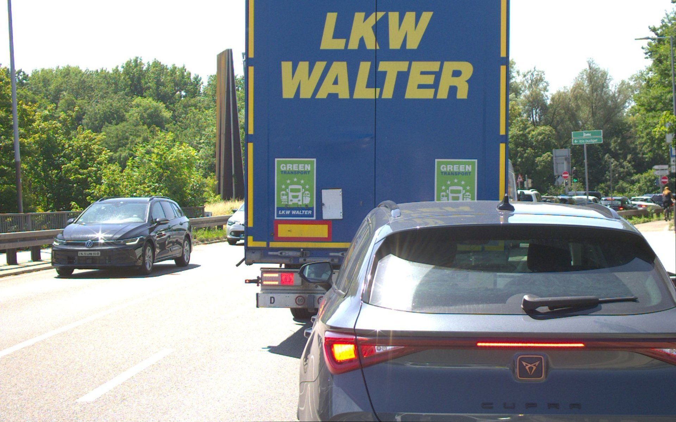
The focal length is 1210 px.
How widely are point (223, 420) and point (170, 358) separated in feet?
10.1

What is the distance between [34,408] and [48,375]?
1570 mm

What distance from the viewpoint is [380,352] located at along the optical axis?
431 centimetres

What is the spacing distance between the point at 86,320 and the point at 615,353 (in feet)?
35.8

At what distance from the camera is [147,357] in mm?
11065

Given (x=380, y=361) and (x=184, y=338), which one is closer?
(x=380, y=361)

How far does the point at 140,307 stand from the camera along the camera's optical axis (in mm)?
16166

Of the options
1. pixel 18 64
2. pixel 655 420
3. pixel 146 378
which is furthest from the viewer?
pixel 18 64

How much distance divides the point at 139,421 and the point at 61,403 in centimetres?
90

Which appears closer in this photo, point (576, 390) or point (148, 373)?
point (576, 390)

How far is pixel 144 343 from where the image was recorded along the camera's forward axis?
40.2ft

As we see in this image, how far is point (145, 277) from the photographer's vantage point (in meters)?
21.7

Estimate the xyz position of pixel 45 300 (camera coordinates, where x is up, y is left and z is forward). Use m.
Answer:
(-1.32, 4.13, 17.15)

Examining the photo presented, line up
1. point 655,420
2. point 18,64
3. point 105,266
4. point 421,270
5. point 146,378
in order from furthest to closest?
point 18,64
point 105,266
point 146,378
point 421,270
point 655,420

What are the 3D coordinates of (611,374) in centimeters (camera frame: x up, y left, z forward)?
(-58, -96, 420)

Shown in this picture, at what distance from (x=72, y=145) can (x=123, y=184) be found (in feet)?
20.5

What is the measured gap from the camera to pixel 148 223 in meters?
23.1

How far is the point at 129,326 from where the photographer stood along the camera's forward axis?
13.8 meters

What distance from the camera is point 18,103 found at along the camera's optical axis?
35534 millimetres

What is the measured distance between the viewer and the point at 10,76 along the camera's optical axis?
116ft

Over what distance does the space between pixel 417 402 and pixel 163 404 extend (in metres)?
4.69

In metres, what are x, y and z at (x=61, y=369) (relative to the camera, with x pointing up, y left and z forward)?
(-1.39, 2.35, 10.33)

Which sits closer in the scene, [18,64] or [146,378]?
[146,378]
